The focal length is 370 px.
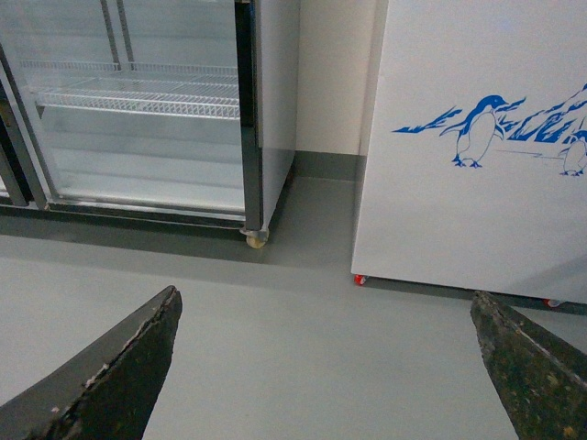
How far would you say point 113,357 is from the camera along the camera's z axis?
0.070 meters

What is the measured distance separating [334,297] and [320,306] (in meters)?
0.042

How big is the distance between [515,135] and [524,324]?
1.951 ft

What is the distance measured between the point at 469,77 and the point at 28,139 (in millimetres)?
892

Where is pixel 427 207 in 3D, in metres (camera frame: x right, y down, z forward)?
(0.244, -0.032, 0.663)

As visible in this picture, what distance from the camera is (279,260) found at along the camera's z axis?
0.915 m

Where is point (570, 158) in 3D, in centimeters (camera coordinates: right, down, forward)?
(43.6, -10.5, 56.9)

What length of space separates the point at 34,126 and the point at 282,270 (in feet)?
2.124

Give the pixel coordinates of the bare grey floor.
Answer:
(274, 366)

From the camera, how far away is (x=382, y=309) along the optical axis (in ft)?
2.562

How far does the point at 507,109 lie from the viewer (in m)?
0.555

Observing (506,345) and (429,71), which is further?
(429,71)

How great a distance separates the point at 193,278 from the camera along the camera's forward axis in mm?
862

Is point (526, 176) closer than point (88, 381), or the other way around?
point (88, 381)

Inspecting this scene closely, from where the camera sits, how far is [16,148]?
2.604ft

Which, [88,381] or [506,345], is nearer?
[88,381]

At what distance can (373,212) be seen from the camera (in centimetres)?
69.0

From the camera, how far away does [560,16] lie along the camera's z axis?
1.570 ft
